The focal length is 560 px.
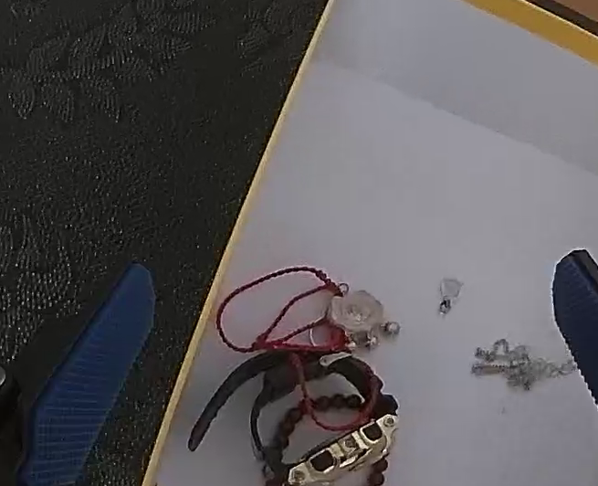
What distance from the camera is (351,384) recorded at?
25.7 cm

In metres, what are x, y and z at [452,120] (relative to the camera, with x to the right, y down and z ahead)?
(0.097, -0.076, 0.337)

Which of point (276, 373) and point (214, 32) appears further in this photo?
point (214, 32)

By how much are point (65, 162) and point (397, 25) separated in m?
0.195

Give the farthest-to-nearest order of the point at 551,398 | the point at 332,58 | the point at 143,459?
1. the point at 332,58
2. the point at 551,398
3. the point at 143,459

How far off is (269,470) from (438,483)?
0.284ft

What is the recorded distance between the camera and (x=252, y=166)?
30.3 centimetres

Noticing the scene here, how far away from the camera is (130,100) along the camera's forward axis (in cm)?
29.8

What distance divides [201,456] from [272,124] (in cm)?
18.3

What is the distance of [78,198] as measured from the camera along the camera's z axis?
0.903ft

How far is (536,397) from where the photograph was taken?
293 millimetres

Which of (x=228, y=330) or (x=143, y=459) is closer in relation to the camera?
(x=143, y=459)

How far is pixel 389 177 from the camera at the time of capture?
1.034 ft

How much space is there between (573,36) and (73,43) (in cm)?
28.4

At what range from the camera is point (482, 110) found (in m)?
0.329

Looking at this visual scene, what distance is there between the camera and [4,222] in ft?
0.859

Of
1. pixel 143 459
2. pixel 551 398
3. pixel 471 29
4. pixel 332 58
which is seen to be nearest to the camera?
pixel 143 459

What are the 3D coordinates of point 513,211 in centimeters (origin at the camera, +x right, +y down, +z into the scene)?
(13.1, -1.6, 32.7)

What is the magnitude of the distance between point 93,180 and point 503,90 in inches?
9.31

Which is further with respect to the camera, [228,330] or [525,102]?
[525,102]

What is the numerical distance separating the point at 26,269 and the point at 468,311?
23.3 centimetres

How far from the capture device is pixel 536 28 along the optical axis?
0.254m

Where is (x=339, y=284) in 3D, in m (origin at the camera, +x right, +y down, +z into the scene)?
(0.020, 0.022, 0.290)
